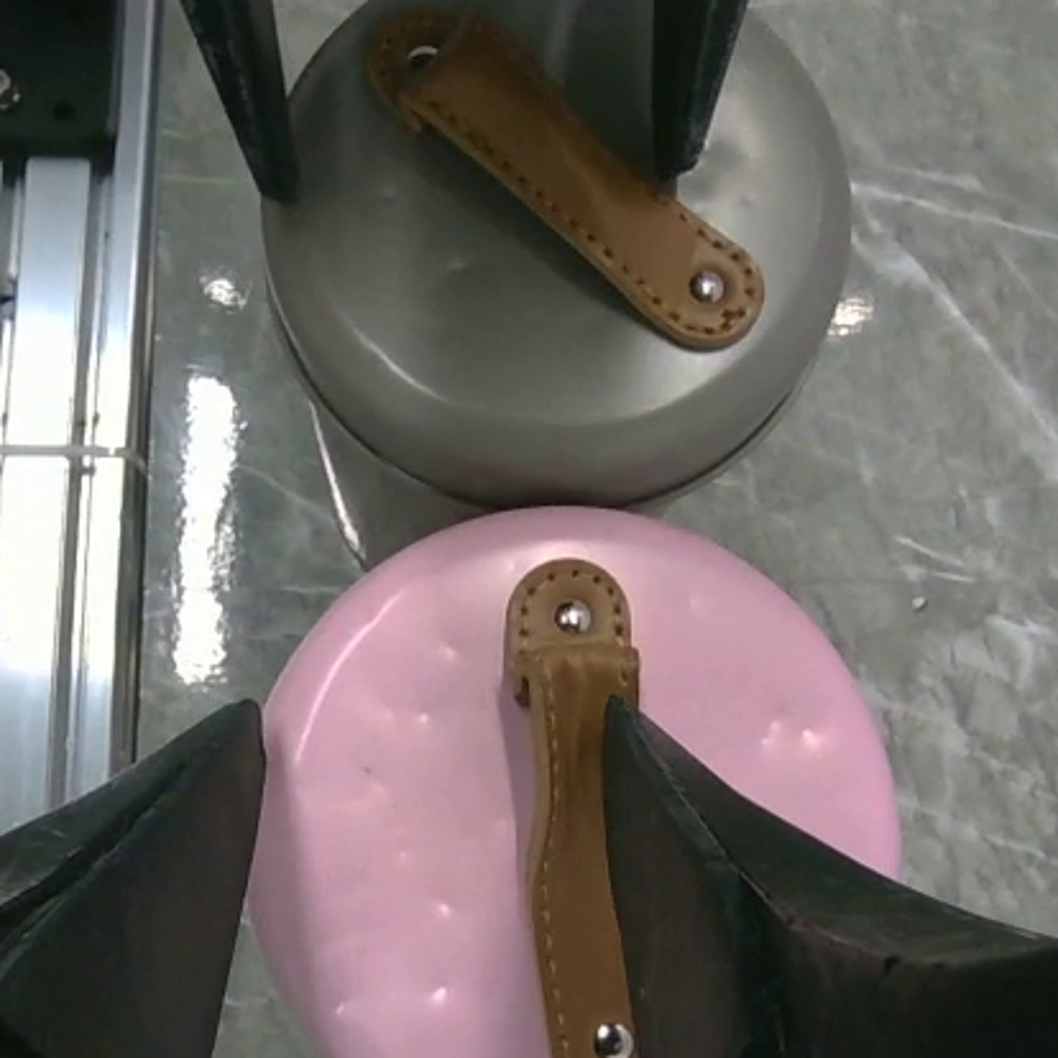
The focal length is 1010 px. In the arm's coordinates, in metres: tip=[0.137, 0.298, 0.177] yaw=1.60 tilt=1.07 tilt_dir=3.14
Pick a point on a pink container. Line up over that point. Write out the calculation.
Pink container: pixel (387, 903)
Going straight down, the gripper lands at: (425, 733)
Error right in the image ≈ -0.006 m
Error up in the image ≈ -0.025 m
Image right, in the arm's axes = (cos(yaw), sin(yaw)) = (cos(1.60), sin(1.60)) = (-0.029, 1.000)
Image up, in the arm's axes = (-sin(yaw), cos(yaw)) = (-1.000, -0.029)
Move = error right * image right + error up * image up = -0.006 * (-0.029, 1.000) + (-0.025) * (-1.000, -0.029) = (0.025, -0.005) m
Goal = tip + move = (0.137, 0.298) + (0.025, -0.005) = (0.162, 0.293) m
Distance to move = sqrt(0.025^2 + (-0.005)^2) = 0.025 m
Lined up to begin with (within 0.02 m)? 0.025 >= 0.02, so no
